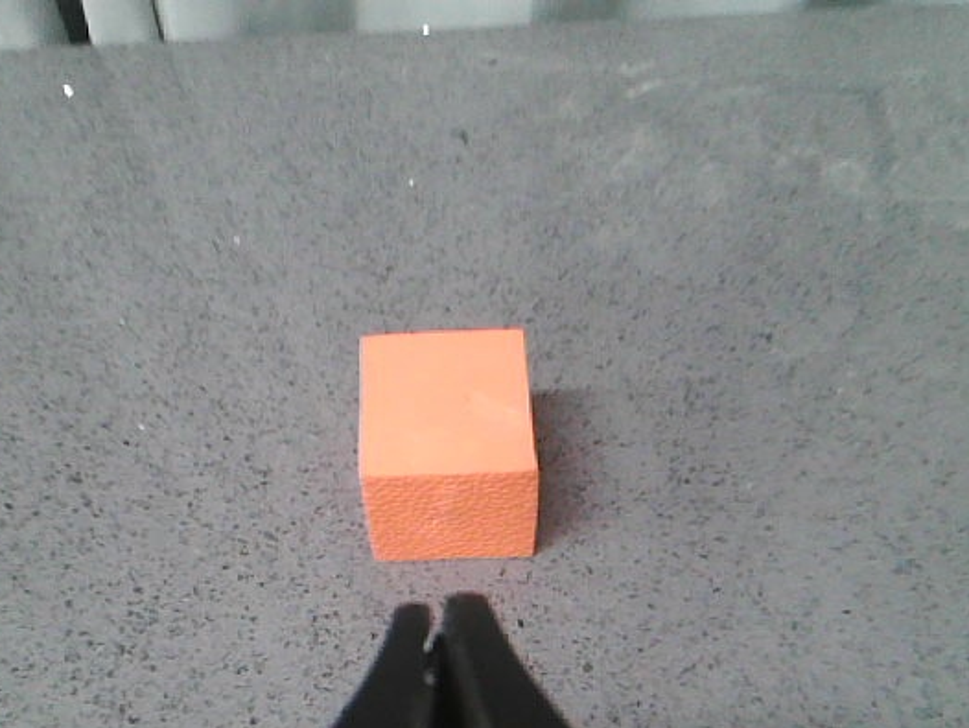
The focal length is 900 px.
Input: The orange cube near (x=444, y=445): how long?
1: 8.3 centimeters 2: 17.7 centimeters 3: 3.9 centimeters 4: 1.8 centimeters
Output: 1
Input: Before I pick it up, is the orange cube near (x=444, y=445) wider than 3 centimeters?
1: No 2: Yes
Output: 2
Input: Find the distance between the orange cube near (x=444, y=445) and the camera.
1: 29.8 centimeters 2: 6.8 centimeters 3: 14.2 centimeters 4: 62.2 centimeters
Output: 1
